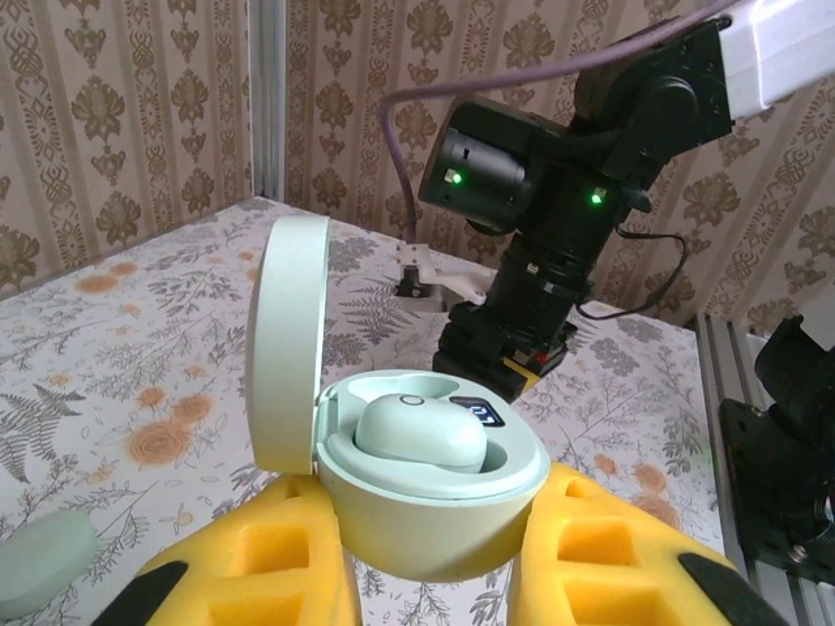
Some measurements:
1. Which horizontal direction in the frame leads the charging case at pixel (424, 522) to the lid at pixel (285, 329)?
Left
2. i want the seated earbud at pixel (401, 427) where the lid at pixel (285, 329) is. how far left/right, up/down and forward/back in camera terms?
1.8 cm to the left, then 1.6 cm up, then 0.4 cm back
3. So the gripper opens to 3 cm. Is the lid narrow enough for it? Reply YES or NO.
YES
